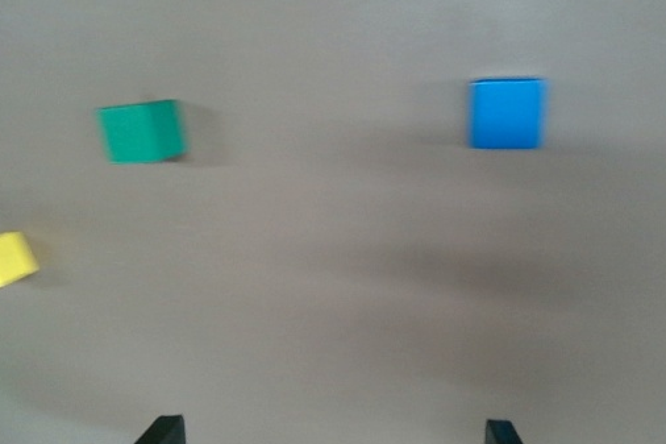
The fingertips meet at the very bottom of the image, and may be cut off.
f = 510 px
1. Gripper needs to go left or right to reach the green cube near column 142, row 133?
left
2. Please report the distance between the fingertips and the blue block near column 508, row 104. Use mm. Digits only.
281
3. How much farther forward along the approach axis is the green cube near column 142, row 133 than the fingertips (mm)? Digits only.
293
4. quick one: wrist camera frame, up or down for the fingers to point at the green cube near column 142, row 133
up
